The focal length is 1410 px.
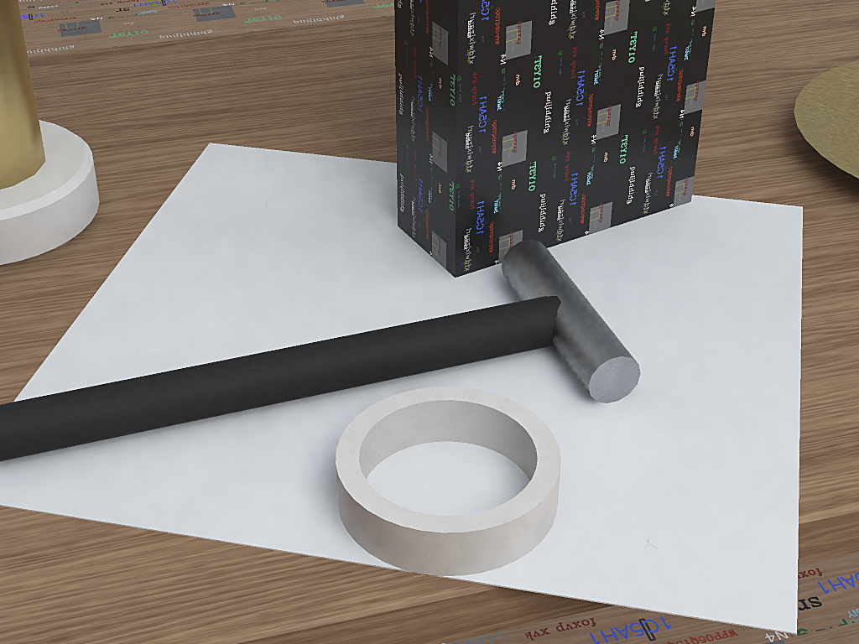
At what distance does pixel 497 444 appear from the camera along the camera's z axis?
636mm

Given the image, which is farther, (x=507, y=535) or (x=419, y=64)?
(x=419, y=64)

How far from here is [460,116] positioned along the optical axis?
27.69 inches

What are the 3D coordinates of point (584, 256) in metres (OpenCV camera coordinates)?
(0.085, -0.036, 0.776)

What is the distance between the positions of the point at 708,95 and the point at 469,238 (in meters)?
0.279

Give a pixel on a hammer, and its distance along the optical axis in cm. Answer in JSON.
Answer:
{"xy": [340, 365], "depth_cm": 65.9}

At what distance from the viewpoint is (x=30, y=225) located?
0.759 m

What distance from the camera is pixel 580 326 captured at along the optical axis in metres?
0.676

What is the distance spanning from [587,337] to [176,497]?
0.205m

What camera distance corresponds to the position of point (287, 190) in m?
0.836

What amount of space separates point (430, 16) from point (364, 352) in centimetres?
17.1

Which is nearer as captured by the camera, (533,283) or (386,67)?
(533,283)

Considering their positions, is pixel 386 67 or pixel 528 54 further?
pixel 386 67

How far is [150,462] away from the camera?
633mm

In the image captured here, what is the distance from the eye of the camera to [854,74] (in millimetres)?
934

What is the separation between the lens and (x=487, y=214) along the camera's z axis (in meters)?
0.746

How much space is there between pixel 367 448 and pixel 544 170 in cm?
21.1

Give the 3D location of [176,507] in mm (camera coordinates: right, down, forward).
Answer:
(-109, 80, 608)
